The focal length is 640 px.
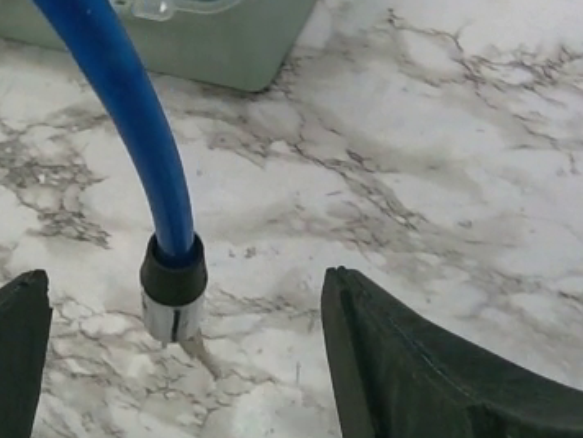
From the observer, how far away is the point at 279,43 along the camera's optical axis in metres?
0.44

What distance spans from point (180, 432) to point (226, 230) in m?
0.13

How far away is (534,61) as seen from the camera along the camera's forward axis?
42.9 centimetres

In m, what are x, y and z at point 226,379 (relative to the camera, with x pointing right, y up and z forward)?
(-0.039, -0.095, 0.382)

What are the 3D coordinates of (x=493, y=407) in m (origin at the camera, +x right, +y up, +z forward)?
(0.022, -0.021, 0.073)

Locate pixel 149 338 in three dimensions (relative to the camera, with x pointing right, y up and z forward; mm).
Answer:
(-90, -76, 403)

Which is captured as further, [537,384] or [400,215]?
[400,215]

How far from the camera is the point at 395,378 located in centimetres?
9.4

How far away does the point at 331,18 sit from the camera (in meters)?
0.48

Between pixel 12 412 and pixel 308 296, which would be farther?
pixel 308 296

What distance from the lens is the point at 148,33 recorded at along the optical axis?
0.43 meters

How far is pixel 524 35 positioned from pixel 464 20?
4.1cm

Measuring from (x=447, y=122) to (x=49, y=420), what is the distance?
0.32 metres

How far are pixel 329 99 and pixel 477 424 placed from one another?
1.301 ft

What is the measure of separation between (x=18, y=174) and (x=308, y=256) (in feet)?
0.81

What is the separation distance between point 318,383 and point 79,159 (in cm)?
24.9

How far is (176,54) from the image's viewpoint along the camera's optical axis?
17.54 inches

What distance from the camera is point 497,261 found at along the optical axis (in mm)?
379

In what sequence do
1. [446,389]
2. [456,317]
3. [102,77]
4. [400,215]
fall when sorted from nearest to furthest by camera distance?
[446,389]
[102,77]
[456,317]
[400,215]

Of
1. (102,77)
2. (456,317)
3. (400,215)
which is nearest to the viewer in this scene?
(102,77)

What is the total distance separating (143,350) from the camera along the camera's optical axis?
40.0cm

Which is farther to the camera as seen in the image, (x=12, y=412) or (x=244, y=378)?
(x=244, y=378)

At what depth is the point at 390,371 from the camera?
0.313 feet
